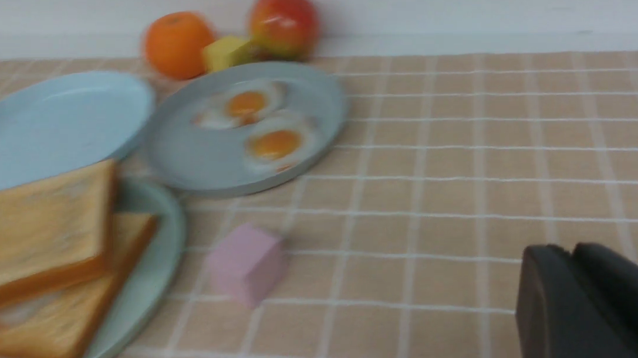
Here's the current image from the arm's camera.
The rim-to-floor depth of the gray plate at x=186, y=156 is 0.015 meters.
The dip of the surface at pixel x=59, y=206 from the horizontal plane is 3°.
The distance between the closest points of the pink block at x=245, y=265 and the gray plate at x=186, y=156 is 0.062 meters.
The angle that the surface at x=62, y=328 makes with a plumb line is 88°.
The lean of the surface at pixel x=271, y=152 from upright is 84°.
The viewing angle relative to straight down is 48°.
